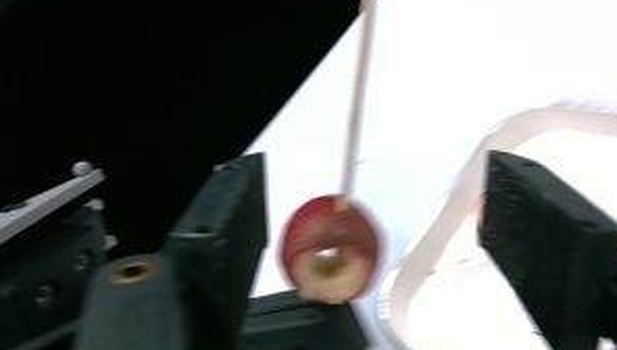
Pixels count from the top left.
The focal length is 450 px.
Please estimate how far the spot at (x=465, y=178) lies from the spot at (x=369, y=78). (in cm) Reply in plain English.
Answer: The distance separating the spot at (x=465, y=178) and the spot at (x=369, y=78) is roughly 22.1 centimetres.
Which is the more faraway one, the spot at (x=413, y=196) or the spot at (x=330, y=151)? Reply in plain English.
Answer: Between the spot at (x=413, y=196) and the spot at (x=330, y=151), the greater distance from the camera belongs to the spot at (x=330, y=151).
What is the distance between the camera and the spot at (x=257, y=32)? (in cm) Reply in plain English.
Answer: Looking through the camera, the spot at (x=257, y=32) is about 131.4 centimetres away.
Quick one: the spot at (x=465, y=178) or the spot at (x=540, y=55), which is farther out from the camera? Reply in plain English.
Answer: Between the spot at (x=540, y=55) and the spot at (x=465, y=178), the object deeper in the scene is the spot at (x=540, y=55).
